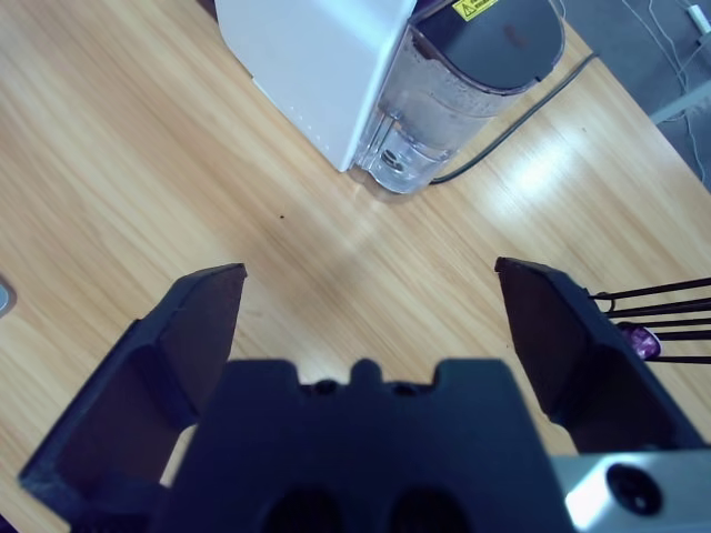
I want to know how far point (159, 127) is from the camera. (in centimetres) 29.3 centimetres from the camera.
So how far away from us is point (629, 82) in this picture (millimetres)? Maybe 1654 millimetres.
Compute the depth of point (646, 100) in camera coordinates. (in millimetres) 1667 millimetres.
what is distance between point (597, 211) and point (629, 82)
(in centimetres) The distance is about 189.8 centimetres.
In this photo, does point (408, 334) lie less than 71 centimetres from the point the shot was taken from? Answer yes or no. yes
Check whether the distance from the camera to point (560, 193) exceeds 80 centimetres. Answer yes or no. no
